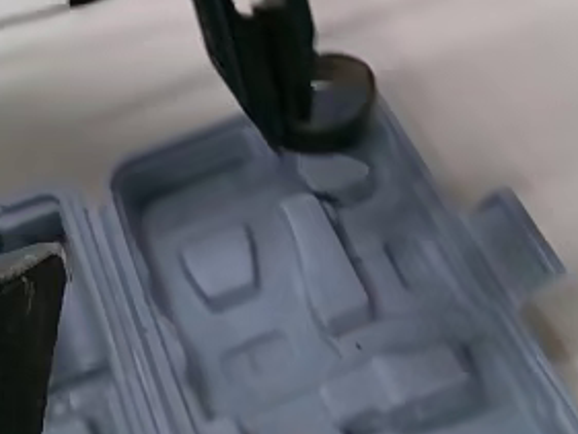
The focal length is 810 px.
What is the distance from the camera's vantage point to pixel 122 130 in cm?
35.3

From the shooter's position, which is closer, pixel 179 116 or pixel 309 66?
pixel 309 66

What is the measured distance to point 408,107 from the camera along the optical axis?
1.148 feet

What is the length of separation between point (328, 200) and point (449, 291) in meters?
0.060

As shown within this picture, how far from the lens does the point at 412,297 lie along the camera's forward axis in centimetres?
29.5

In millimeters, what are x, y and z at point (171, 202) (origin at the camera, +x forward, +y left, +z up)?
(325, 47, 6)

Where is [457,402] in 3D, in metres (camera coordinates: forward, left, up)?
(0.275, -0.057, -0.062)

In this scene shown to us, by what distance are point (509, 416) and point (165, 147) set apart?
0.534 ft

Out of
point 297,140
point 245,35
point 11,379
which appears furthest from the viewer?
point 297,140

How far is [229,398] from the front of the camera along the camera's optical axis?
280mm

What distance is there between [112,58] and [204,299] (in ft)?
0.454

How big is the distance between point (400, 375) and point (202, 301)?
77 mm

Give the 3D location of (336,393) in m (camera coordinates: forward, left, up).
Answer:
(0.277, -0.016, -0.060)

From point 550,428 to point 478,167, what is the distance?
0.111 meters

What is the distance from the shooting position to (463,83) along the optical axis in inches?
14.03

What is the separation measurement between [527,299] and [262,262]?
0.319 feet

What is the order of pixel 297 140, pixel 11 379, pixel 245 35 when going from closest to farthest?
pixel 11 379, pixel 245 35, pixel 297 140

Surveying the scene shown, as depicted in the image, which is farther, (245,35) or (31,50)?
(31,50)

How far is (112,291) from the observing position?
29.3 centimetres

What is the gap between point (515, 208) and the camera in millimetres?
287

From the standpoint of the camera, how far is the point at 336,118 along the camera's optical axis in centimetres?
30.6

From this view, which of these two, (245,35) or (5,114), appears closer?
(245,35)

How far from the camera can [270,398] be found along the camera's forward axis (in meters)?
0.279
